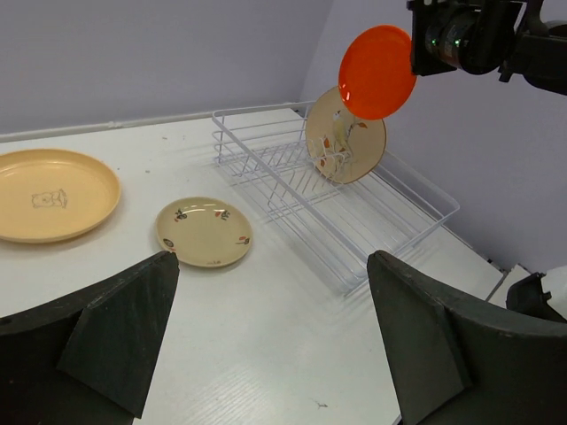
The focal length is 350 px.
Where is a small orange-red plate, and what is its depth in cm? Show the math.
Position in the image: (378, 71)
Endpoints: (369, 28), (382, 118)
Apparent span = √((382 − 369)² + (118 − 28)²) = 91 px
Real span ≈ 15.2 cm
Distance = focal length × real span ÷ apparent span = 350 × 15.2 ÷ 91 = 58.5 cm
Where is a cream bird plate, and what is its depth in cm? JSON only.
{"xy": [345, 137], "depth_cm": 72.8}
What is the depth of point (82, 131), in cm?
65.8
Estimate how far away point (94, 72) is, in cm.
62.9
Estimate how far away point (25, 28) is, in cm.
52.3
